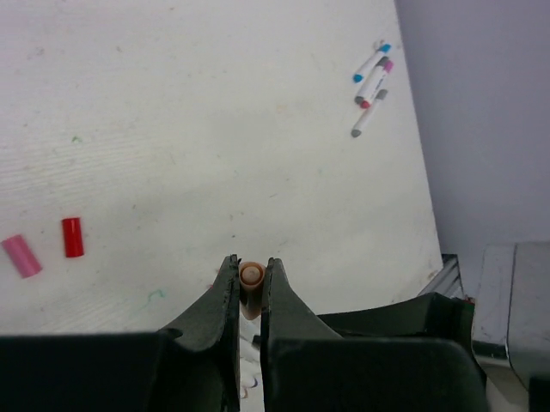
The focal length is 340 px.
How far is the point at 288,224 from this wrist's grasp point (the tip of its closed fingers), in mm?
265

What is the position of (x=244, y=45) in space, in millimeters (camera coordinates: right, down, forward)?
(-41, -186, 378)

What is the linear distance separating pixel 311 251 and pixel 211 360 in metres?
0.377

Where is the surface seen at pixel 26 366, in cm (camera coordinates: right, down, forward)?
(-2.4, 1.5, 3.1)

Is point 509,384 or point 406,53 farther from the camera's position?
point 406,53

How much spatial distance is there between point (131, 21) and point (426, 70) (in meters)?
0.550

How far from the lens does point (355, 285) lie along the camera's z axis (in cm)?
50.0

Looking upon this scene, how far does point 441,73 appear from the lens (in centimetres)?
62.6

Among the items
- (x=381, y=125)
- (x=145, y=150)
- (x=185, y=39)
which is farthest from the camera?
(x=381, y=125)

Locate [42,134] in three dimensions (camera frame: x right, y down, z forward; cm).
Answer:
(-17.9, -5.6, 24.9)

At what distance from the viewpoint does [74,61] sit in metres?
0.265

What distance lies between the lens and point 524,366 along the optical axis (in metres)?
0.090

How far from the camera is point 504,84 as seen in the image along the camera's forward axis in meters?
0.562

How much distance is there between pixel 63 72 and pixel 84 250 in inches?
5.54

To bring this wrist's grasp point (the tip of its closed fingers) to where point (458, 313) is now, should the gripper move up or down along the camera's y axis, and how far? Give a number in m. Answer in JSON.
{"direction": "down", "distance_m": 0.021}

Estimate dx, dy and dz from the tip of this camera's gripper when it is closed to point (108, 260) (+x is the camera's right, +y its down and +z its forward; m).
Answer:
(-0.135, 0.019, 0.129)

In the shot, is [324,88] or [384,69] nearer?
[324,88]

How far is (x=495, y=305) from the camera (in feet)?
0.317

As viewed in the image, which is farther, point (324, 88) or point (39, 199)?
point (324, 88)

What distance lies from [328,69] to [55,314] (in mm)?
429

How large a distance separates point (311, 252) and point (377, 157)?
8.52 inches

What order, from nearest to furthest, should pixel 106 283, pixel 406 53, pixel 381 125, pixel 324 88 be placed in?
pixel 106 283 → pixel 324 88 → pixel 381 125 → pixel 406 53

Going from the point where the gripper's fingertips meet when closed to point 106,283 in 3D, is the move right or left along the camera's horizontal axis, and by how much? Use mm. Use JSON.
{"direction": "left", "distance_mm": 136}

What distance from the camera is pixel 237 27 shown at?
372 millimetres

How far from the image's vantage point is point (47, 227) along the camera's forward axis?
0.818ft

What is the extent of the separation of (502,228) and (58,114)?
2.369 ft

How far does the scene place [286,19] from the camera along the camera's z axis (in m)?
0.423
